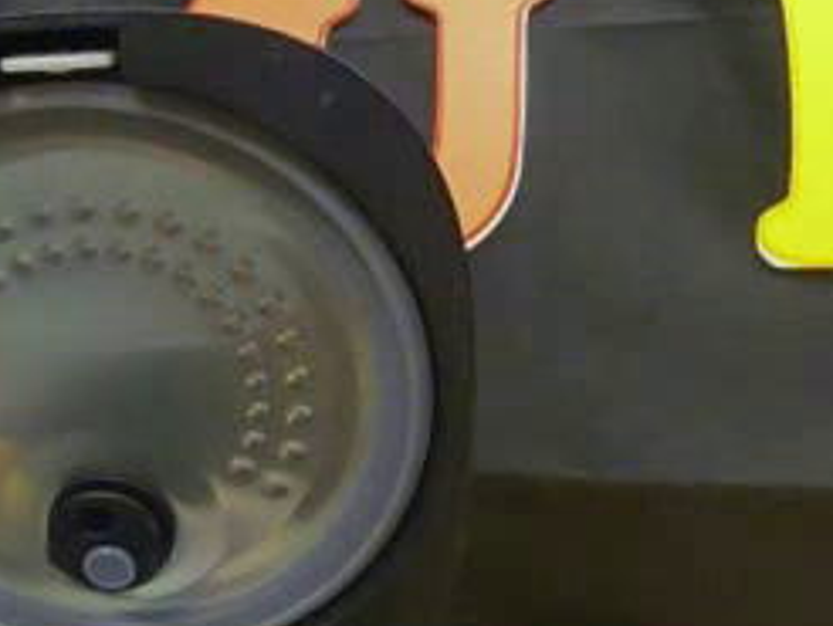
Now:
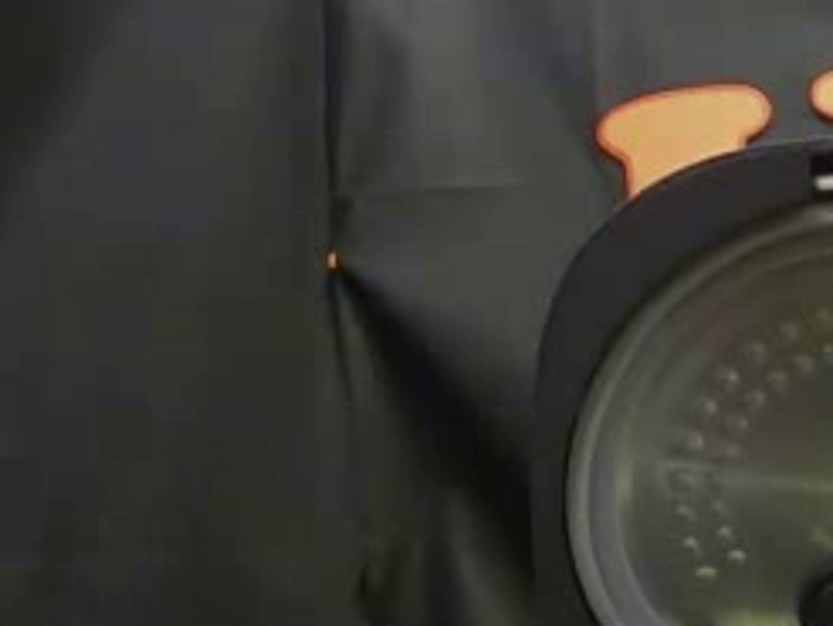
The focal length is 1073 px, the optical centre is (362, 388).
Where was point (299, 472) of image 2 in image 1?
out of view
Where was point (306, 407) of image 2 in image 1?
out of view
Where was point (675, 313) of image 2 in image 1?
out of view
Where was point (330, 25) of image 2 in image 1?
out of view
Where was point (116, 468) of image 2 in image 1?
out of view
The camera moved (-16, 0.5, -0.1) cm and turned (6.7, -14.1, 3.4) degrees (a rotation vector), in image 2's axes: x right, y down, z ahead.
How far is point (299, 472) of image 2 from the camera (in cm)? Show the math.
Same point in image 1: out of view, so can't triangulate
Depth ≈ 101.2 cm
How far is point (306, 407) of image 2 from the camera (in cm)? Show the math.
Same point in image 1: out of view, so can't triangulate
Depth ≈ 102.4 cm
